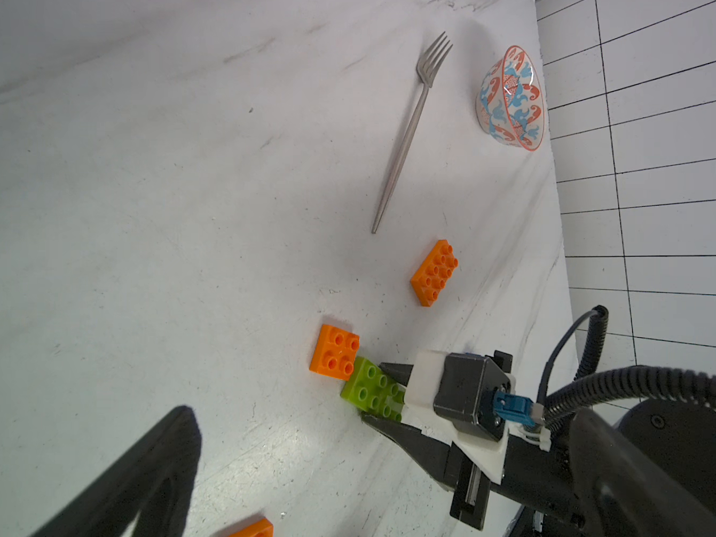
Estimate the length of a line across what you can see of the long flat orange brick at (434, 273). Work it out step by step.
Actual size ≈ 6.3 cm
Edges: (418, 298), (452, 247)
Apparent size = √((452 - 418)² + (298 - 247)²) = 61 px
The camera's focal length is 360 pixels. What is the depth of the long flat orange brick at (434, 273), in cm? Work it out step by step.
Distance = focal length × actual size / apparent size = 360 × 6.3 / 61 = 37.2 cm
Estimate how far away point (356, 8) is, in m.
0.32
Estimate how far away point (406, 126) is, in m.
0.36
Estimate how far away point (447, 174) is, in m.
0.41
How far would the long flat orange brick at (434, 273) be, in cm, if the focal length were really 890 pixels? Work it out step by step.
Distance = focal length × actual size / apparent size = 890 × 6.3 / 61 = 91.9 cm
